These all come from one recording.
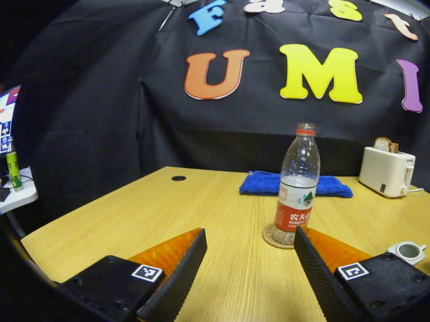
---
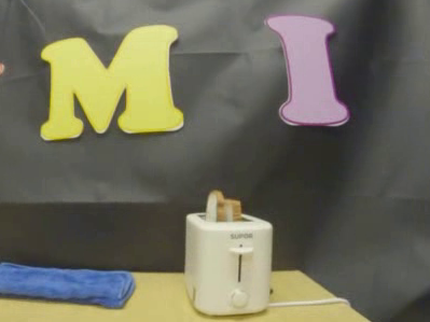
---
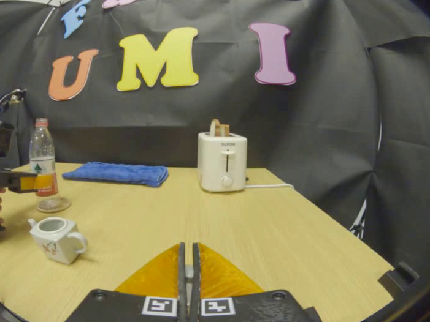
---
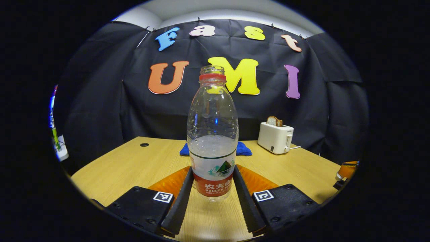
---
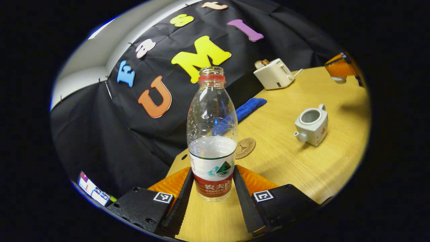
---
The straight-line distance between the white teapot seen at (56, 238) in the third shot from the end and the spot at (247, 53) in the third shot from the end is 79.6 cm.
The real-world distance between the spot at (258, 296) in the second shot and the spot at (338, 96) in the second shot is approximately 49.8 cm.
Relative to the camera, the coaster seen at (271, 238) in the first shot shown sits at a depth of 25.1 cm.
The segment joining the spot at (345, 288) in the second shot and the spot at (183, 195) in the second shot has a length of 45.0 cm.
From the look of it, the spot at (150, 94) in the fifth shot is 66.5 cm from the camera.
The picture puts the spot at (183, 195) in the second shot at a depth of 75.2 cm.
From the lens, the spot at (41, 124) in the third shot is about 28.5 cm away.
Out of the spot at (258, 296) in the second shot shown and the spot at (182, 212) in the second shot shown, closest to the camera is the spot at (258, 296) in the second shot shown.
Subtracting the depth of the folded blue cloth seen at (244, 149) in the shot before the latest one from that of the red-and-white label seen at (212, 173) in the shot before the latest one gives -36.2 cm.
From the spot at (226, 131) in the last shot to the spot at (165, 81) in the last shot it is 71.5 cm.
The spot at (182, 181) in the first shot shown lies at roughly 57.0 cm from the camera.
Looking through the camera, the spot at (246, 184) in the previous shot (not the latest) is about 9.1 cm away.
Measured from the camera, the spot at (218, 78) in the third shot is 67.2 cm away.
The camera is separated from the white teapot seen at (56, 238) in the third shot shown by 16.3 cm.
